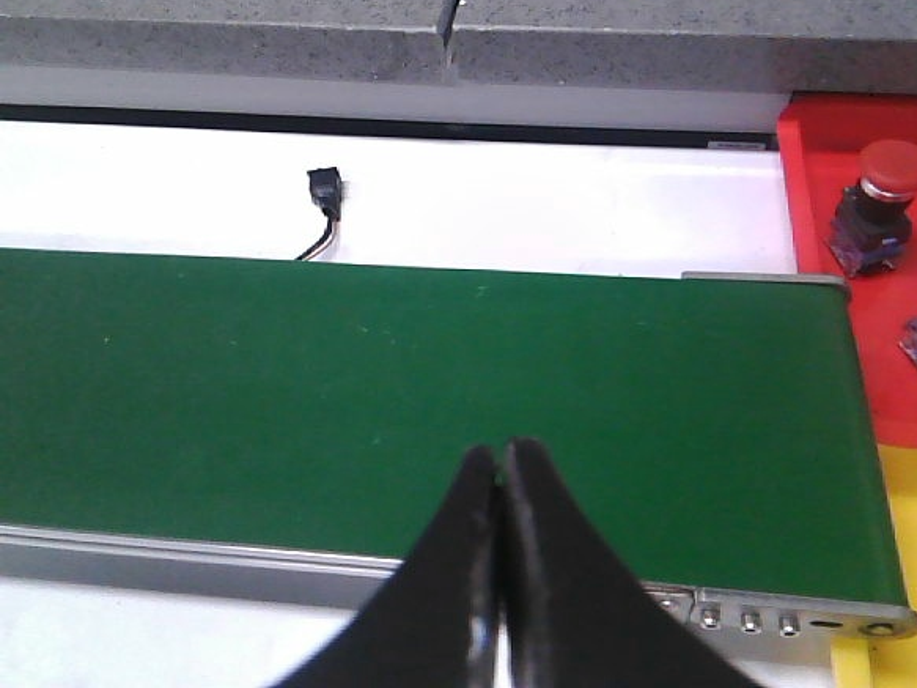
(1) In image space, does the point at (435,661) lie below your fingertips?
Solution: Yes.
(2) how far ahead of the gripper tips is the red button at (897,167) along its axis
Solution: Roughly 0.307 meters.
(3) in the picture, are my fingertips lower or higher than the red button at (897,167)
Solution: Lower.
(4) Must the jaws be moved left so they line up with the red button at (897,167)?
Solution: No.
